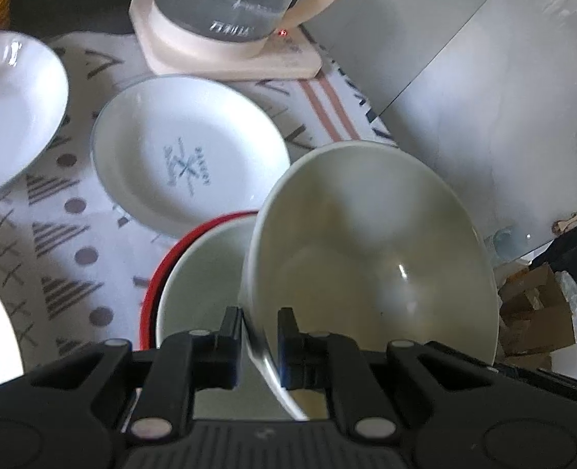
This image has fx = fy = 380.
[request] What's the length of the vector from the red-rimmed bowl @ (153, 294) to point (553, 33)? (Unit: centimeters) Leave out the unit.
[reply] 99.7
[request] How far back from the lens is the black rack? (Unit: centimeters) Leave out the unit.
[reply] not visible
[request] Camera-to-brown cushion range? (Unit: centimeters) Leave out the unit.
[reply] no brown cushion in this image
